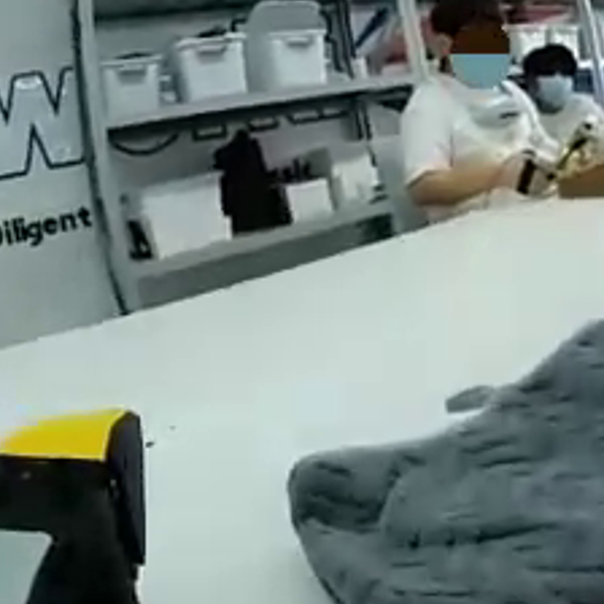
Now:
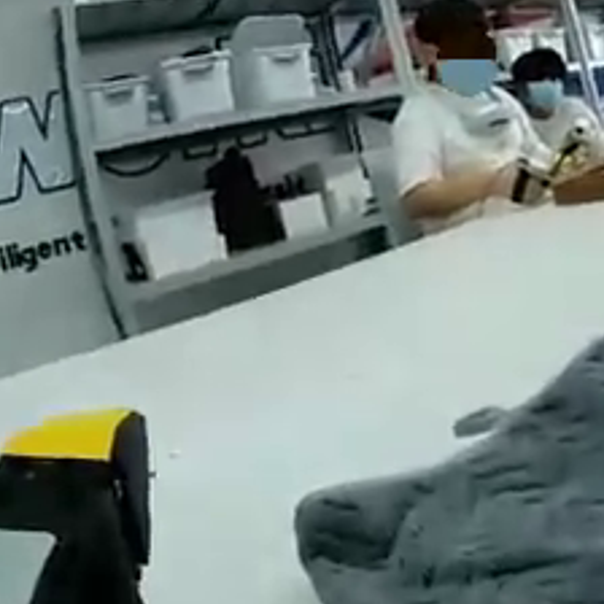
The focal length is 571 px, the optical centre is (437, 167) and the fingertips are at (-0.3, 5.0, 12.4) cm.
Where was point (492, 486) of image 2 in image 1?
[480, 460]
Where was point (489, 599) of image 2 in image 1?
[470, 562]
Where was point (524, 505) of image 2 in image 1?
[511, 477]
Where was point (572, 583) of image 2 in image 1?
[549, 550]
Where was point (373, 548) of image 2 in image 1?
[363, 511]
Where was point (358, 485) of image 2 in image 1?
[350, 451]
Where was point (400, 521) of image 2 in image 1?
[389, 488]
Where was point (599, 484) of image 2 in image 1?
[584, 460]
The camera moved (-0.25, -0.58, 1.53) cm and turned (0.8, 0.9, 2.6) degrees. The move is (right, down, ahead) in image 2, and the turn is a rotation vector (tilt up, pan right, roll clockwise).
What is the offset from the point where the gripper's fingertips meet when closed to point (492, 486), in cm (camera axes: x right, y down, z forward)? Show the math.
Match in image 1: (480, 460)
Lens distortion: too large to triangulate
Depth by eye ≈ 26.3 cm
Right of the camera ≈ 2.9 cm
Down from the camera ≈ 16.6 cm
From the fingertips = (right, down, depth) − fingertips = (2.9, 16.6, 26.3) − (-0.3, 5.0, 12.4) = (3.2, 11.6, 13.9) cm
Would the fingertips close on that exact spot? no
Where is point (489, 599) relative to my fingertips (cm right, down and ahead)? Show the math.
Match in image 1: (470, 562)
Lens distortion: too large to triangulate
Depth by eye ≈ 17.3 cm
Right of the camera ≈ 2.0 cm
Down from the camera ≈ 16.7 cm
From the fingertips = (right, down, depth) − fingertips = (2.0, 16.7, 17.3) − (-0.3, 5.0, 12.4) = (2.3, 11.7, 4.9) cm
Would the fingertips close on that exact spot? no
